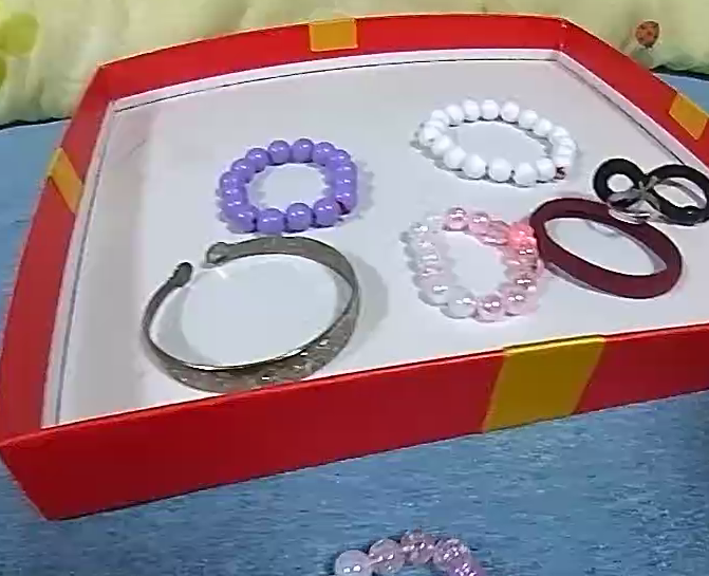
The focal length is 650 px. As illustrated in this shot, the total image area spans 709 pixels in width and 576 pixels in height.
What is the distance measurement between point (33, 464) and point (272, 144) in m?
0.16

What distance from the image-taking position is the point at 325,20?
35.5 centimetres

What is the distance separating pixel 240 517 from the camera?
13.9 cm

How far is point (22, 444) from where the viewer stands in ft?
0.40

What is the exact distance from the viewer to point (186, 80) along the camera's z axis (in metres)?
0.34

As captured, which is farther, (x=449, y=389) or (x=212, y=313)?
(x=212, y=313)

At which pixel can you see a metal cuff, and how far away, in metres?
[255, 328], 0.184 metres

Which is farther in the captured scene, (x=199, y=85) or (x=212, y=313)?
(x=199, y=85)

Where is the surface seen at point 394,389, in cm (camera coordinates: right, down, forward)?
(0.9, 2.2, 13.7)

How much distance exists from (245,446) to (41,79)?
0.959 feet

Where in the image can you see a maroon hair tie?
(605, 251)

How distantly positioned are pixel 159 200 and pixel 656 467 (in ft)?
0.65

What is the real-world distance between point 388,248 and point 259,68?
18.6cm

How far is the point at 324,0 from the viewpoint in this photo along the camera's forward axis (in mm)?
351

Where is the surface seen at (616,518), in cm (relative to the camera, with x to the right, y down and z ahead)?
(6.1, 5.1, 13.5)

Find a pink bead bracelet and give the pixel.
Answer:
(471, 264)

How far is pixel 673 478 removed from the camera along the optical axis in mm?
142

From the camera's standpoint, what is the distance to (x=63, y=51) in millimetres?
323

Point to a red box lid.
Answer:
(545,388)

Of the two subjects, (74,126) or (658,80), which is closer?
(74,126)

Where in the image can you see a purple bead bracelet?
[288, 185]

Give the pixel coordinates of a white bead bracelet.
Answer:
[495,143]

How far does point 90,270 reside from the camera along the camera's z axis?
21.5 centimetres
